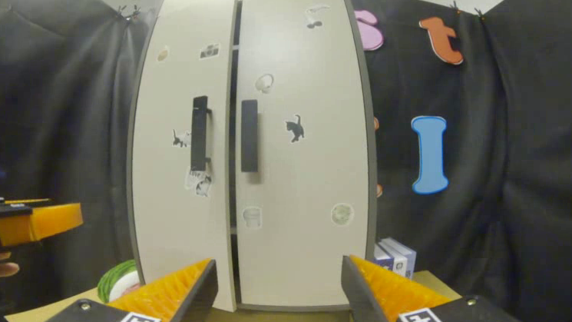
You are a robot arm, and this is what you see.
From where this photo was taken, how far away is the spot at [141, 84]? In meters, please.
0.473 m

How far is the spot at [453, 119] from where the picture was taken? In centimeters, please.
78.3 cm

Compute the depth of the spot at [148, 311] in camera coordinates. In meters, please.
0.075 m

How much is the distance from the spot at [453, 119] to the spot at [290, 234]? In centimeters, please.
80.0 cm

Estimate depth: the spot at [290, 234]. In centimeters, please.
44.1 cm

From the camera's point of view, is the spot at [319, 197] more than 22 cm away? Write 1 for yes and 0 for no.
1

